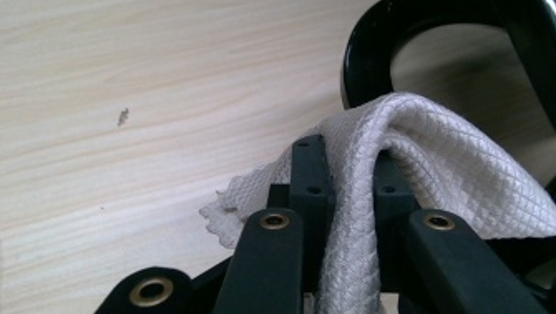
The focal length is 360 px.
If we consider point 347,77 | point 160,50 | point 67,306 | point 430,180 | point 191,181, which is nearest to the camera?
point 430,180

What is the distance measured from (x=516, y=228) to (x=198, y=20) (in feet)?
0.993

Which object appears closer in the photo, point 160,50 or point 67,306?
point 67,306

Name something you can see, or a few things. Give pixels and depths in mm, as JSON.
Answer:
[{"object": "stand", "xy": [380, 40], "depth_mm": 297}, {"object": "white waffle cloth", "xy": [458, 176], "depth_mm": 112}]

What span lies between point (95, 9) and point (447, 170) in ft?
1.110

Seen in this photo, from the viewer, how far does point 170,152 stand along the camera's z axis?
25.6 cm

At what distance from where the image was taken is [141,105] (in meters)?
0.276

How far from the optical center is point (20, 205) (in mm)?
235

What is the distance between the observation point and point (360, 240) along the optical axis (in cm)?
7.8

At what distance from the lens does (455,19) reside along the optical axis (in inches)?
12.74

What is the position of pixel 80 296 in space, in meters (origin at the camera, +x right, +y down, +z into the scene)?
(-0.108, 0.077, 0.208)

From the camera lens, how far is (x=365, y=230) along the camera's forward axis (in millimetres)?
79

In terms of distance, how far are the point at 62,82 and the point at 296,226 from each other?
282 millimetres

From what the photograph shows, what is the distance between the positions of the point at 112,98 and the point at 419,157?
244 millimetres

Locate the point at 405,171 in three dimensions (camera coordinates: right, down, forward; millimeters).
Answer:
(40, 5, 110)

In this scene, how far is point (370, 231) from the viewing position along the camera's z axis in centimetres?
8.0

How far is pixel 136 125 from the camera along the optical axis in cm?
26.7

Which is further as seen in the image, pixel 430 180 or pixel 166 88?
pixel 166 88
